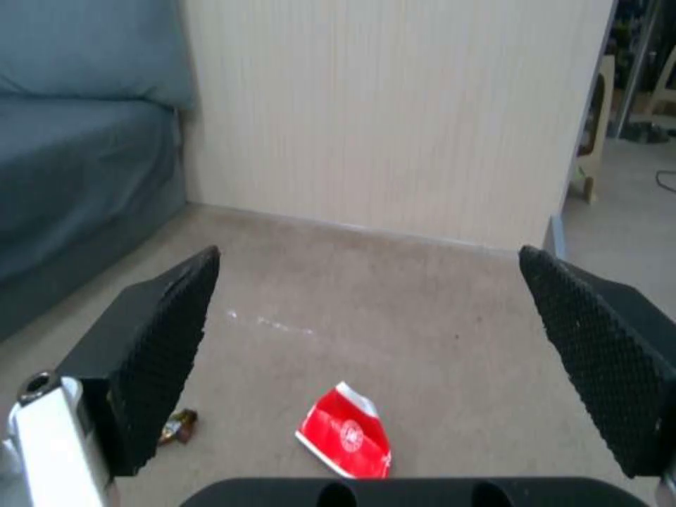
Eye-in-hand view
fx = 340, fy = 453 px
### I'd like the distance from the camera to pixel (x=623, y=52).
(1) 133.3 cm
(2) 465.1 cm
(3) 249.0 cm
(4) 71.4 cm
(3)

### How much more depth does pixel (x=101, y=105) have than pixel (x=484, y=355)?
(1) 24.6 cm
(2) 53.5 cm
(1)

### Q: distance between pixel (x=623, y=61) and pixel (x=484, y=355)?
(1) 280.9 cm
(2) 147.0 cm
(1)

